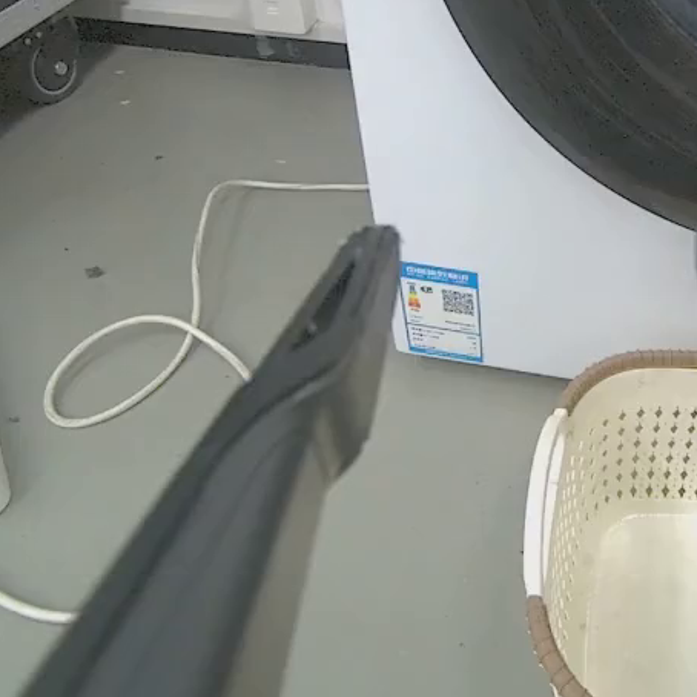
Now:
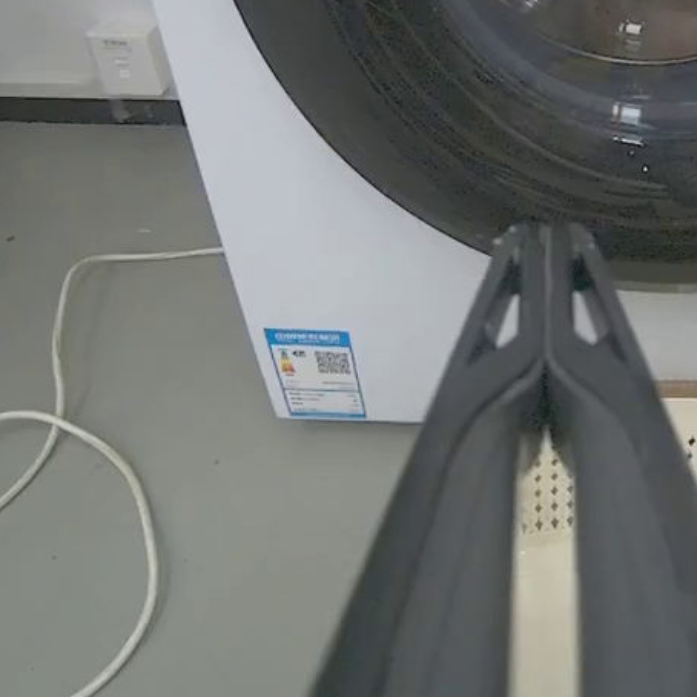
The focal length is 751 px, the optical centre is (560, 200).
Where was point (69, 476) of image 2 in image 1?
[199, 382]
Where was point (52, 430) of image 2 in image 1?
[187, 337]
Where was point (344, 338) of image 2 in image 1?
[473, 279]
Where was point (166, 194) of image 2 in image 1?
[303, 129]
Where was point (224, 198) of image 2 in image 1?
[375, 125]
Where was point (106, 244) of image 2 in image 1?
[245, 171]
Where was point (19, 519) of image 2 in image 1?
[151, 416]
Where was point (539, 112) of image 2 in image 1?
out of view
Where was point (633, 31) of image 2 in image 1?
out of view
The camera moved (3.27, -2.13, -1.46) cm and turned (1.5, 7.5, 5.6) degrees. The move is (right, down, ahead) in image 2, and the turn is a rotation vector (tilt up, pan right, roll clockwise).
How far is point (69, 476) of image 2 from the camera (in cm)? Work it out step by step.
Match in image 1: (199, 382)
Lens distortion: too large to triangulate
Estimated depth ≈ 65.6 cm
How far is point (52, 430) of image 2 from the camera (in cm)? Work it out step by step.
Match in image 1: (187, 337)
Lens distortion: too large to triangulate
Estimated depth ≈ 69.3 cm
